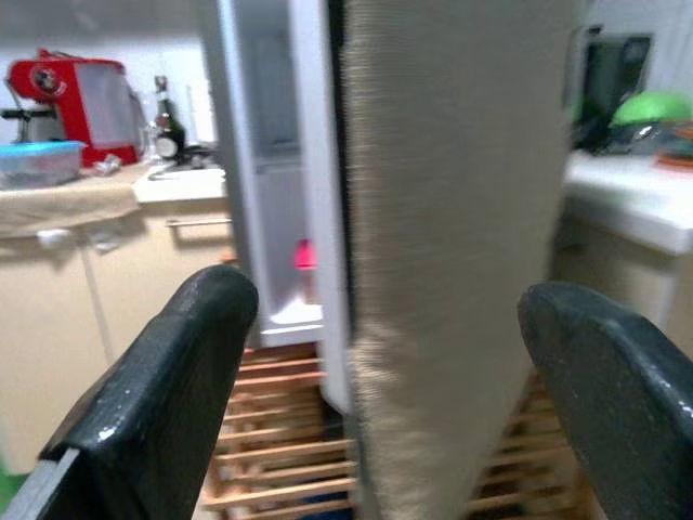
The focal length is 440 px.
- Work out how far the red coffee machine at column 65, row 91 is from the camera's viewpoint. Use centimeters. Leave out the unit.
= 106.4
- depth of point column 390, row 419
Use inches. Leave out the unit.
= 10.2
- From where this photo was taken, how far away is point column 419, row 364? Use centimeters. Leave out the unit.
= 25.8
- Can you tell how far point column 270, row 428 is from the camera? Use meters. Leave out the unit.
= 0.809
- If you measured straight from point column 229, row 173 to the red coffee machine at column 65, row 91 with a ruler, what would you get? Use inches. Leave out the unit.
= 34.0
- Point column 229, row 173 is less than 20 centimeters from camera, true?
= no
